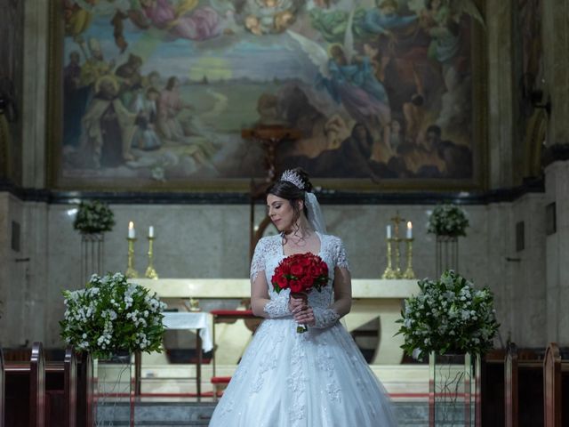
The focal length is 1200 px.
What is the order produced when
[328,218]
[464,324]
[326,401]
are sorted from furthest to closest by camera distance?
[328,218]
[464,324]
[326,401]

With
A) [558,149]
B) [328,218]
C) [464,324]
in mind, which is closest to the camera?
[464,324]

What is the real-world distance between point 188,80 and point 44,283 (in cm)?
398

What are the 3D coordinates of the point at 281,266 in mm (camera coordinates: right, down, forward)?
(-18, 299, 6785)

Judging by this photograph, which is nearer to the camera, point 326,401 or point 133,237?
point 326,401

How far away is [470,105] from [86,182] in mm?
6362

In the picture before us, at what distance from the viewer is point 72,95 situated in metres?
19.4

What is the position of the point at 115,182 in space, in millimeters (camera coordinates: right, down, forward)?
(-2715, -492, 19234)

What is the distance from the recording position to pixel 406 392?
14703mm

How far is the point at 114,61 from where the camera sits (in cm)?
1945

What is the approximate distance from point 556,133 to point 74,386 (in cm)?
957

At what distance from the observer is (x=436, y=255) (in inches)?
756

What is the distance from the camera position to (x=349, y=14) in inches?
776

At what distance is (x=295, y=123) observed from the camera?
19344 mm

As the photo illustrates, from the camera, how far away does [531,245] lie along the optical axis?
18.0m

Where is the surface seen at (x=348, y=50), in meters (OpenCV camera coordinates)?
(1.04, -2.66, 19.59)

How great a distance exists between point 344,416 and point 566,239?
31.8 ft

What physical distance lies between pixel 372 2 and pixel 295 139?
8.92 ft

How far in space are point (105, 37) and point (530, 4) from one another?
22.2 feet

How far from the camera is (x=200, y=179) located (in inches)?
762

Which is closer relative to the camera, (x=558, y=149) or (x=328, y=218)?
(x=558, y=149)

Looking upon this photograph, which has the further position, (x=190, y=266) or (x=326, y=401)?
(x=190, y=266)

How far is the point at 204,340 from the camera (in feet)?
46.7
